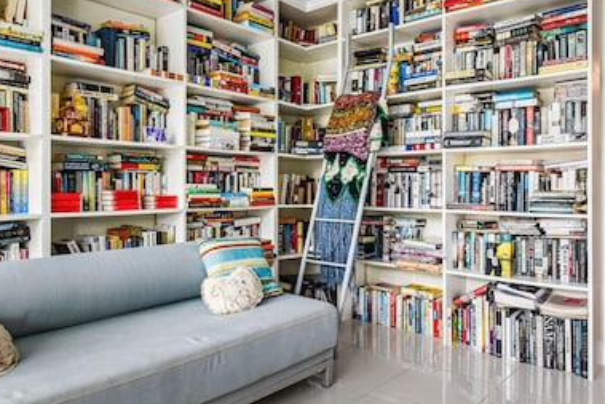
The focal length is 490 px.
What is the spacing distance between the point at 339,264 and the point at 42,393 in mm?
2245

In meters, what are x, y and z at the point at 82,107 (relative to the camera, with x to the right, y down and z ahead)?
(-1.24, -0.53, 2.81)

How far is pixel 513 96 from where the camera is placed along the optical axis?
3112mm

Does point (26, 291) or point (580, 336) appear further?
point (580, 336)

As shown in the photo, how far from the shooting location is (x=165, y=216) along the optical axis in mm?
3332

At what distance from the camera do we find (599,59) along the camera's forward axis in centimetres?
288

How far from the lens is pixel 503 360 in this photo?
300 centimetres

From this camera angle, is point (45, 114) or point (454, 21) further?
point (454, 21)

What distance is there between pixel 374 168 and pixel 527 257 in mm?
1245

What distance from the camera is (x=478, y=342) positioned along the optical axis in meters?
3.18

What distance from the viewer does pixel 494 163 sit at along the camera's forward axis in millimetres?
3432

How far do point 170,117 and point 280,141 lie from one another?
1.00 metres

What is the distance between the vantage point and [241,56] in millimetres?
3751

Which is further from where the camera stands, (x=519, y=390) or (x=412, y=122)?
(x=412, y=122)

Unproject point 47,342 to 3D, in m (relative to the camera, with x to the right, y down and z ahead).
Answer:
(-0.99, 0.55, 1.93)

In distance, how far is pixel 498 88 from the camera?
10.7 feet

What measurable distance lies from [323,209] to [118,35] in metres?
1.79

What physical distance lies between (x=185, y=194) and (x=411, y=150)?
162 centimetres

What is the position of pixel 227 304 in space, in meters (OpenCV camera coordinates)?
(-0.35, 0.49, 2.34)

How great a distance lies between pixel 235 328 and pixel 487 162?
2.27m

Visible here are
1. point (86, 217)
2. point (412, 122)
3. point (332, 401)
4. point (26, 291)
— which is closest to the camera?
point (26, 291)

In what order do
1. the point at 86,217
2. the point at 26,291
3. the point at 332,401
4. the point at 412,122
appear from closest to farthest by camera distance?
1. the point at 26,291
2. the point at 332,401
3. the point at 86,217
4. the point at 412,122

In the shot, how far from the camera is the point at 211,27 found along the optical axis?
3.58 meters
